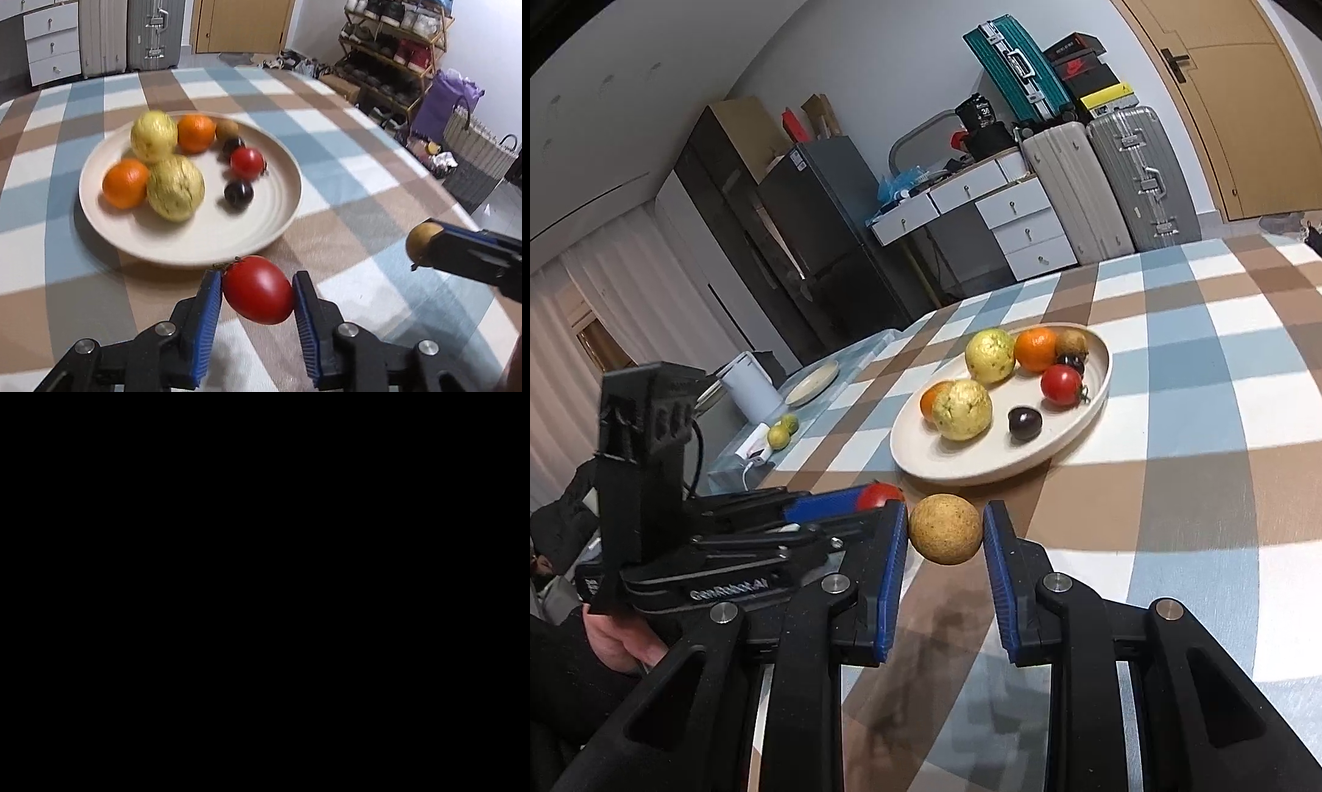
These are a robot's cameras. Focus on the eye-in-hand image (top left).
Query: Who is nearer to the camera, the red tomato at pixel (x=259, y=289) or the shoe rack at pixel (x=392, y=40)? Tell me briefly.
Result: The nearer one is the red tomato.
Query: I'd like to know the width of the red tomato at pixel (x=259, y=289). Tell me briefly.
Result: 3.4 centimeters
